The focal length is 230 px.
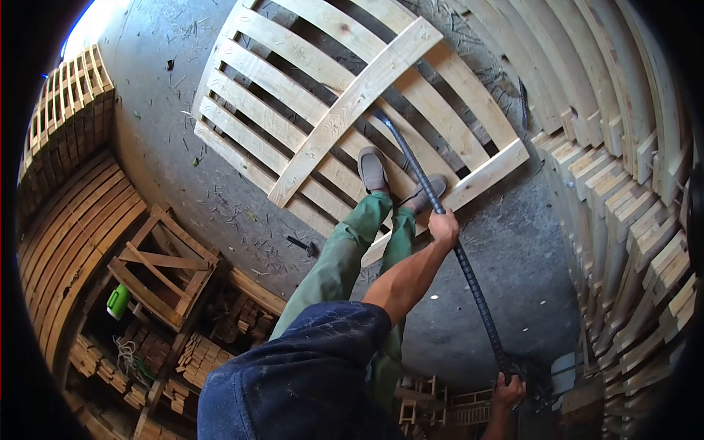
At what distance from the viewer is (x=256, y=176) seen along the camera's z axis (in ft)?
3.226

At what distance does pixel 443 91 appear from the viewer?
2.378 ft

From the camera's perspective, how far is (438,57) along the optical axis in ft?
1.882

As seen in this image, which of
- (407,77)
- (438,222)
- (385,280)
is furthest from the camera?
(407,77)

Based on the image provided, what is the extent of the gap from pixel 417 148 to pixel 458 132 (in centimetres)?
16.4

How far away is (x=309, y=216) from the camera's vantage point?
3.598 ft

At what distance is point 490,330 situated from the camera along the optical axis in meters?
0.457

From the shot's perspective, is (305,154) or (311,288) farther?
(305,154)

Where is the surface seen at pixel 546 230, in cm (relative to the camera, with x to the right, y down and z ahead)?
(108.4, 5.7, 99.3)

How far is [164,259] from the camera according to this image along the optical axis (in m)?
1.323

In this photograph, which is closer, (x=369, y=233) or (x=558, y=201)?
(x=369, y=233)

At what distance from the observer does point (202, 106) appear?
765 millimetres

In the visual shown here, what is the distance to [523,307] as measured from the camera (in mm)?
1525

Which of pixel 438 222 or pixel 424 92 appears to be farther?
pixel 424 92

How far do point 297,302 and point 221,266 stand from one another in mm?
1674

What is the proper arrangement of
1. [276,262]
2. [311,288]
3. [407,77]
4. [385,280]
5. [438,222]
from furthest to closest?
[276,262] > [407,77] > [438,222] > [311,288] > [385,280]

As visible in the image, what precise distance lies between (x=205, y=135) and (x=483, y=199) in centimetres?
139.5

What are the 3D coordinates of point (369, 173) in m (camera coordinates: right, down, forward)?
(0.026, -0.174, 0.819)

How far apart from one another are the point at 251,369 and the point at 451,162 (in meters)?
0.875

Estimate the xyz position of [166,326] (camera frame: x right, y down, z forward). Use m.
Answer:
(-1.568, 0.848, 1.132)

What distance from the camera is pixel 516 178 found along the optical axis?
0.831m

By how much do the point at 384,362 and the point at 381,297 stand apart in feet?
0.785

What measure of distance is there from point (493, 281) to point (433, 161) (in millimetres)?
1041
